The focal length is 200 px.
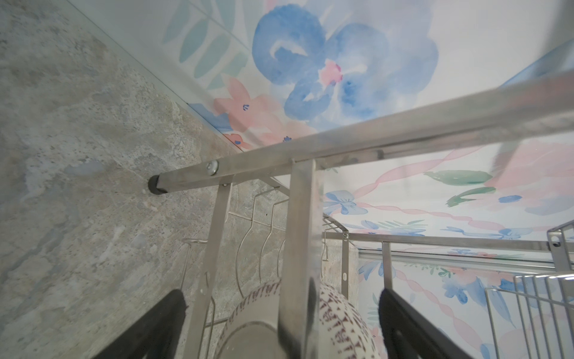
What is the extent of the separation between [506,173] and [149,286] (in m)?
0.433

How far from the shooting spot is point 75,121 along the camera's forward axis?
0.439 feet

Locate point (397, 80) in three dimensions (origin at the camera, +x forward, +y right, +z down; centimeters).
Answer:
(17.3, 9.9, -8.3)

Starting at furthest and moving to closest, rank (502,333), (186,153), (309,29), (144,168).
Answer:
1. (502,333)
2. (186,153)
3. (144,168)
4. (309,29)

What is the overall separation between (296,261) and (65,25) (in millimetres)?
205

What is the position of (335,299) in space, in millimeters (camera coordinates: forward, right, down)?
(129, 34, 69)

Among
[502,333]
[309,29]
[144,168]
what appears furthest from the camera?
[502,333]

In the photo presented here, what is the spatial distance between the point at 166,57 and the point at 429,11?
20.3 cm

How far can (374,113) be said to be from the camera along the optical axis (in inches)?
8.18

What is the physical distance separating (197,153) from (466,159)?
32.7cm

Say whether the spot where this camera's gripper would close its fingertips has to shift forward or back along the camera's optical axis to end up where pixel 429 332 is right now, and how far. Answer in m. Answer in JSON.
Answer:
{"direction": "back", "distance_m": 0.028}

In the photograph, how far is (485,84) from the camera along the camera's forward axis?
16.6 centimetres

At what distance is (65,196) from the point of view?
12.7 cm

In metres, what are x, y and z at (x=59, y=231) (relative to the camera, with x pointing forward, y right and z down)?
(0.124, -0.138, 0.027)

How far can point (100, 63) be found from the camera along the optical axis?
0.485ft

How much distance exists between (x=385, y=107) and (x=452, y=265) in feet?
2.538

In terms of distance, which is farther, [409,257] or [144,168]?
[409,257]

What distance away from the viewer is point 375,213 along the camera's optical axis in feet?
1.540

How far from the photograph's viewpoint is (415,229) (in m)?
0.533

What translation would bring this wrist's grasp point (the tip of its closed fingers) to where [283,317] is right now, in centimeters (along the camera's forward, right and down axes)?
(-0.4, 0.1, 0.5)

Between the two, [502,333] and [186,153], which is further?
[502,333]

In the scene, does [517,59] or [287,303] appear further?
[517,59]

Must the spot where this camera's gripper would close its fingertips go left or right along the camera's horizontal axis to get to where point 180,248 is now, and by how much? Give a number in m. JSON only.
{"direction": "left", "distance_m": 0.095}

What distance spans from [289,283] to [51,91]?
17.9 cm

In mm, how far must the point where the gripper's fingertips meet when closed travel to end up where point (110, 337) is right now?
137

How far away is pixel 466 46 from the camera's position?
0.144 metres

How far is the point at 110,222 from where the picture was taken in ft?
0.478
